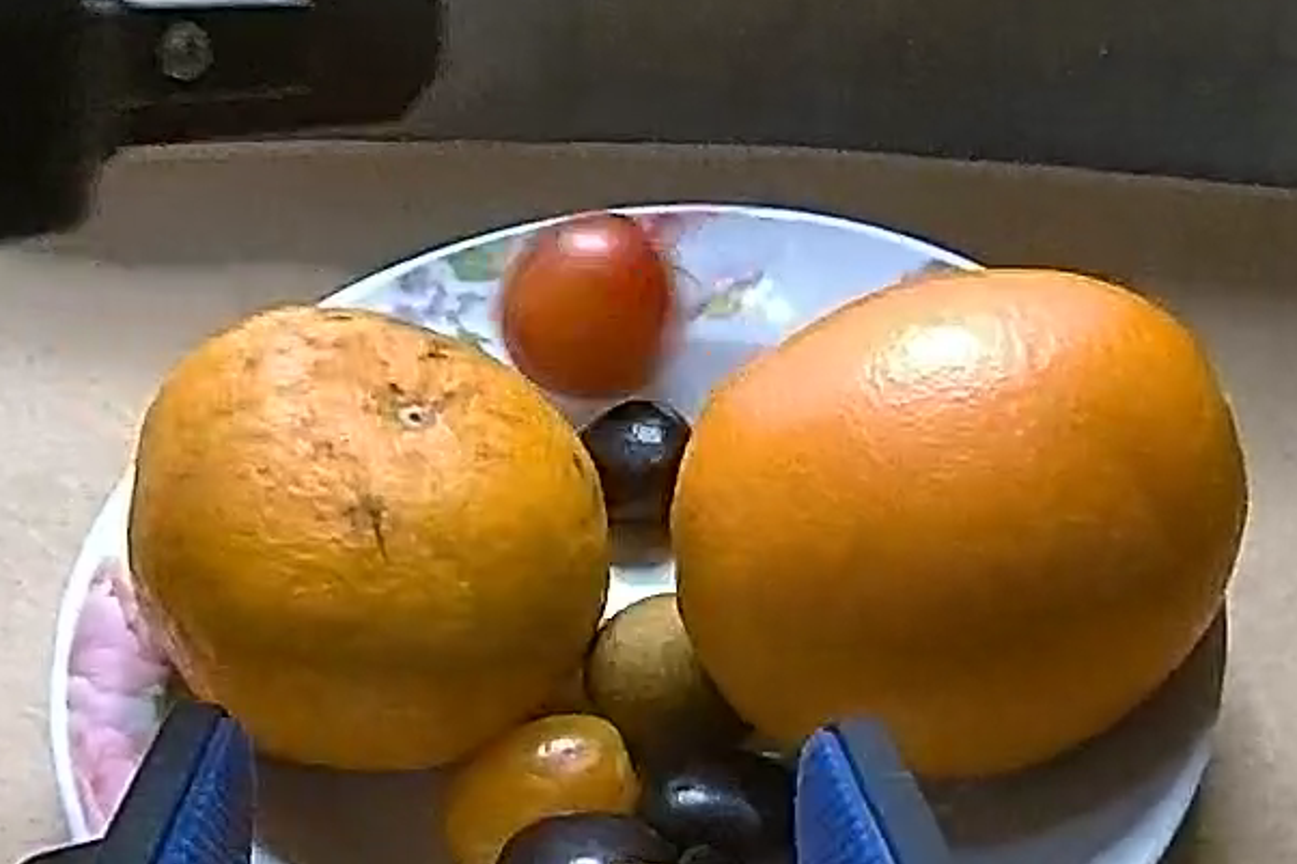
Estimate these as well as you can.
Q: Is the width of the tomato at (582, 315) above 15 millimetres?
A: yes
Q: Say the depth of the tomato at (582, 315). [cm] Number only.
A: 24.2
